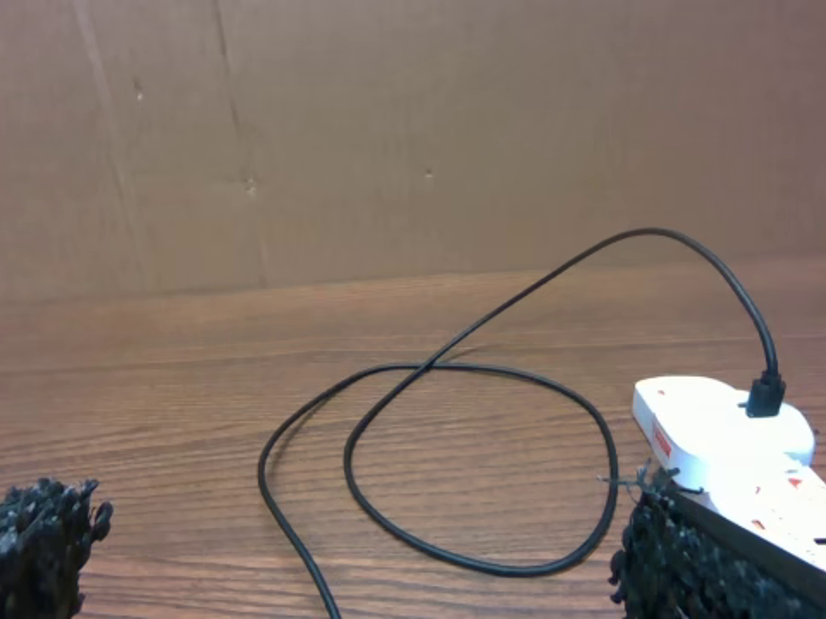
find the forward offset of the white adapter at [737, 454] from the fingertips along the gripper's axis 150 millimetres
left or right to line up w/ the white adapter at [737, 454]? right
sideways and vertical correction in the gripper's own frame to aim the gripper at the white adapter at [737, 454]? 185 millimetres right; 110 millimetres down
